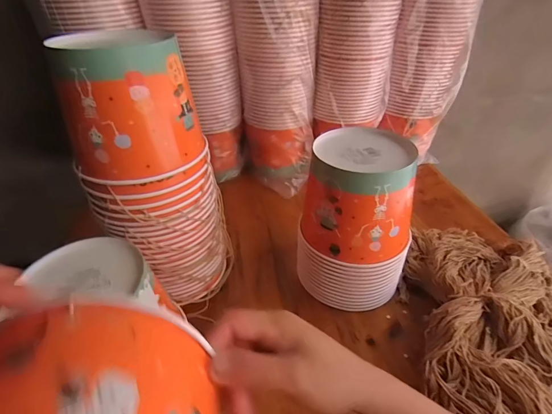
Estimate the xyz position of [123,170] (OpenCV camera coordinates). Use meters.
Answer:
(-0.168, -0.040, 0.350)

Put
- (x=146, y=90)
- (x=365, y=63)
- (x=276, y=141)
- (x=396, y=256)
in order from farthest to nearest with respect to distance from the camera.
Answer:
(x=276, y=141) → (x=365, y=63) → (x=396, y=256) → (x=146, y=90)

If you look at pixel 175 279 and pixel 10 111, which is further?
pixel 10 111

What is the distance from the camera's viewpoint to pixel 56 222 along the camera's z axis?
3.143 ft

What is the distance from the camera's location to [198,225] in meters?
0.441

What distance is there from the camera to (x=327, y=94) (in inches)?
27.29

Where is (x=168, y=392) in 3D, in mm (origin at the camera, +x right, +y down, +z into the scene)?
(-56, 97, 166)

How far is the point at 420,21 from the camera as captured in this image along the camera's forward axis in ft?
2.065

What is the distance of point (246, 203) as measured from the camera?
0.719 m

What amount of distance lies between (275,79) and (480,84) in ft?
2.321

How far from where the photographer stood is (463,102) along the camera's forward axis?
1.018 meters

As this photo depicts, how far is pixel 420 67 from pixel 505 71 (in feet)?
1.416

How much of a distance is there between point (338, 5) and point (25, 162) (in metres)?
0.922

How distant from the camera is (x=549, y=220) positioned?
3.504 feet

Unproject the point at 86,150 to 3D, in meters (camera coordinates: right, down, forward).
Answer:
(-0.207, -0.062, 0.348)

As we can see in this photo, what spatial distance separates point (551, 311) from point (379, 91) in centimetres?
48.7

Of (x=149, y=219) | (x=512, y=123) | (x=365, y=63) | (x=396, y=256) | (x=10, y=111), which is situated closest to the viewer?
(x=149, y=219)

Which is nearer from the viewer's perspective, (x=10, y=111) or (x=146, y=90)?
(x=146, y=90)

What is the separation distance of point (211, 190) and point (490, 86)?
3.113 ft

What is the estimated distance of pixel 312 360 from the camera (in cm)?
21.4

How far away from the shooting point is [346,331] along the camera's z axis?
17.79 inches

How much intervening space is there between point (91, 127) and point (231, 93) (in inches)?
15.23
